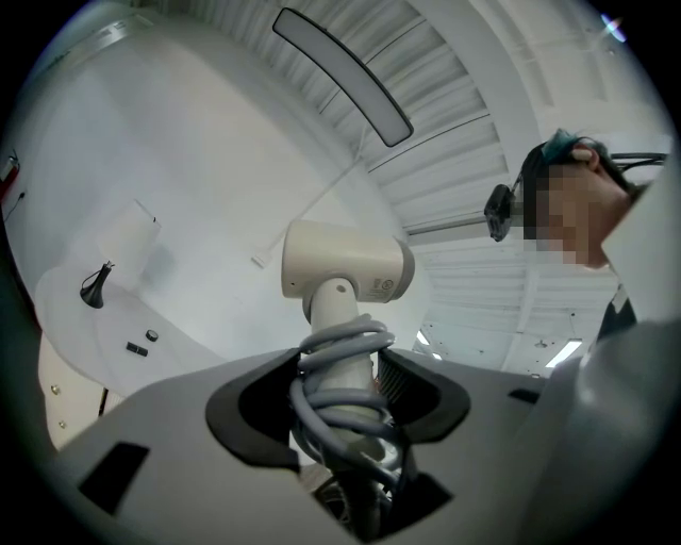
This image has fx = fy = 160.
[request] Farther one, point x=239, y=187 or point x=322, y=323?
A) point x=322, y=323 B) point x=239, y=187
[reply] B) point x=239, y=187
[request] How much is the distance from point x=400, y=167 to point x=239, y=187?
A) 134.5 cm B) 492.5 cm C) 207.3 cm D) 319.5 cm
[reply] A) 134.5 cm
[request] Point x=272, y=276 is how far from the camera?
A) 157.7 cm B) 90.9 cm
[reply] B) 90.9 cm
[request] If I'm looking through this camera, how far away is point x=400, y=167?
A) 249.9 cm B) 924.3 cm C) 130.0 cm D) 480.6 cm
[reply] C) 130.0 cm
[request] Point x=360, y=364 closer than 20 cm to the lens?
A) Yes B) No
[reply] A) Yes
